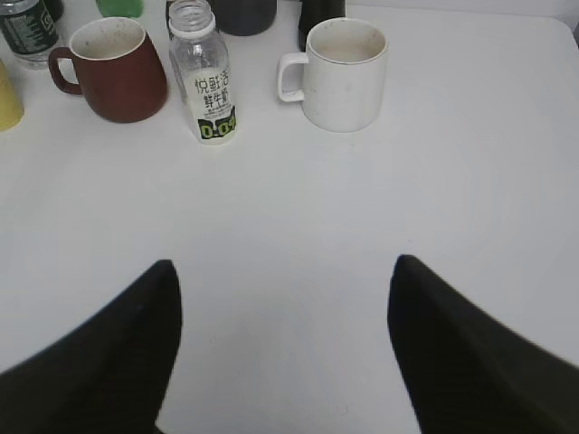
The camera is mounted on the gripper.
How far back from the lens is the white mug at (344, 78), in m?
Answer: 0.430 m
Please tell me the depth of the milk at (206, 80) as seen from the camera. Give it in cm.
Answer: 40.4 cm
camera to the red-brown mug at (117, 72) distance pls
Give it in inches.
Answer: 17.3 in
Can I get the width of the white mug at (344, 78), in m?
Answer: 0.108 m
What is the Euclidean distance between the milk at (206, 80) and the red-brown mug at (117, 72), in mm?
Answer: 102 mm
